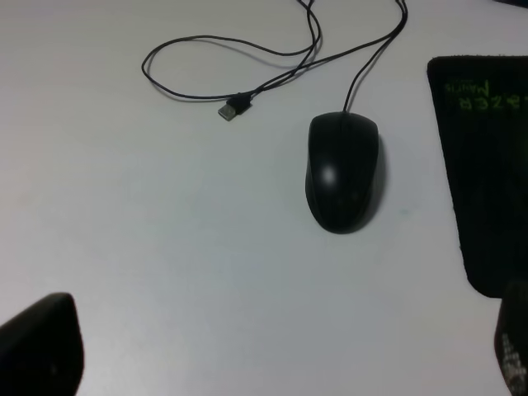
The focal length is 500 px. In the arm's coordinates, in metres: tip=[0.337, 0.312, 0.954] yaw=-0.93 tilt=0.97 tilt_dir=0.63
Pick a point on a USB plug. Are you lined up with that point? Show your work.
USB plug: at (233, 106)
Spot straight below the gripper: below the image
Error right in the image ≈ -0.031 m
Error up in the image ≈ 0.279 m
Image right, in the arm's axes = (cos(yaw), sin(yaw)) = (cos(-0.93), sin(-0.93)) = (0.598, -0.802)
Image up, in the arm's axes = (-sin(yaw), cos(yaw)) = (0.802, 0.598)
Move = error right × image right + error up × image up = -0.031 × (0.598, -0.802) + 0.279 × (0.802, 0.598) = (0.205, 0.192) m
New position = tip + move = (0.337, 0.312) + (0.205, 0.192) = (0.542, 0.504) m
Length of the move = √(0.205² + 0.192²) = 0.281 m
Lined up (within 0.02 m)? 0.281 ≥ 0.02, so no
